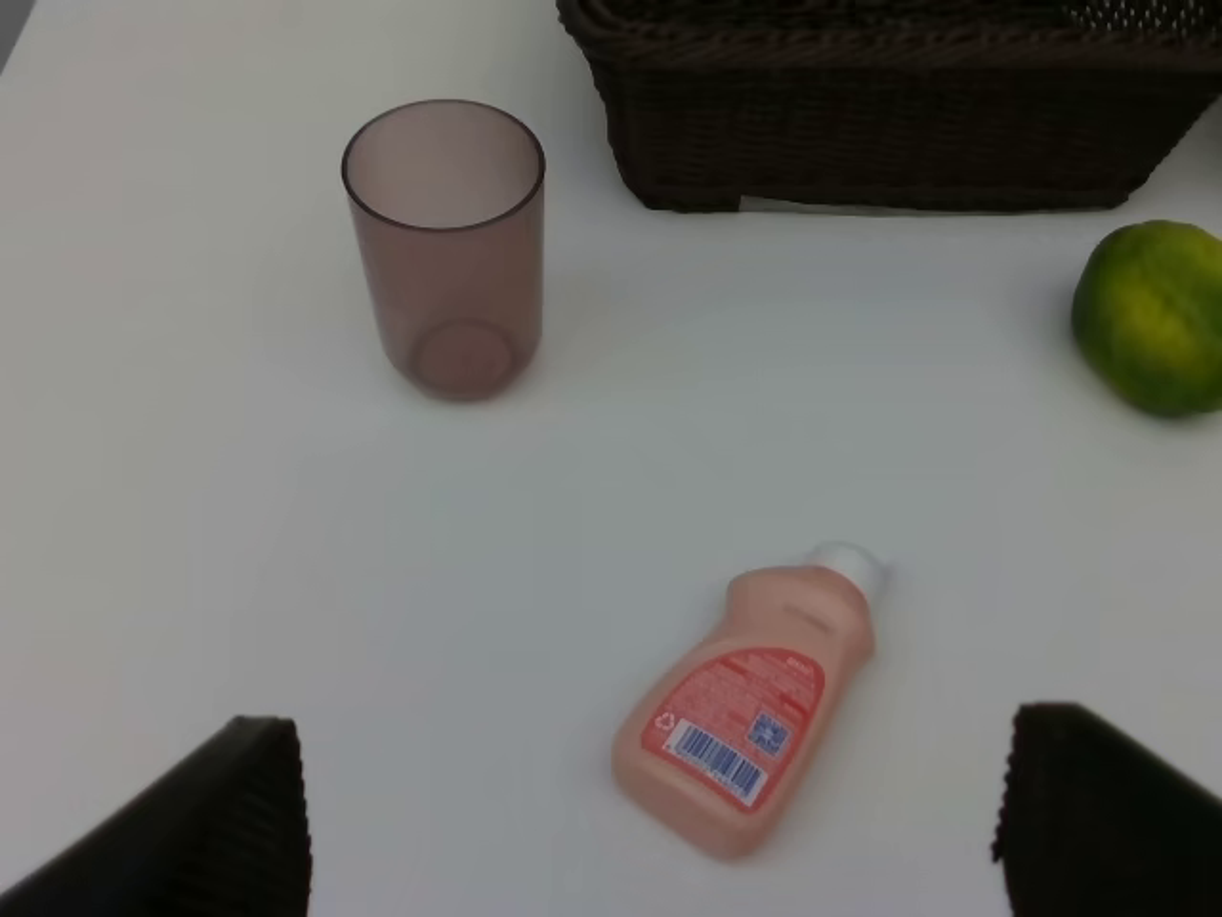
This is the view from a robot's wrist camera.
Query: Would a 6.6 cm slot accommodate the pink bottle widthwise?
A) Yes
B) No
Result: A) Yes
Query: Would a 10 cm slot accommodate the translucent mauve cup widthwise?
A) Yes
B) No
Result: A) Yes
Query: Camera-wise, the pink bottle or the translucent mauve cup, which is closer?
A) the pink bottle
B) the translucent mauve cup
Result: A) the pink bottle
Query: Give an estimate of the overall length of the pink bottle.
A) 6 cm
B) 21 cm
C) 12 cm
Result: C) 12 cm
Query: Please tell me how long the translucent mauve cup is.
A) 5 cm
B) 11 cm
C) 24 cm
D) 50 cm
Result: B) 11 cm
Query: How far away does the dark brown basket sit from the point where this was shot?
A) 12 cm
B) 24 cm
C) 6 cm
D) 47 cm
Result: D) 47 cm
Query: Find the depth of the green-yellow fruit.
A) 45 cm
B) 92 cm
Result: A) 45 cm
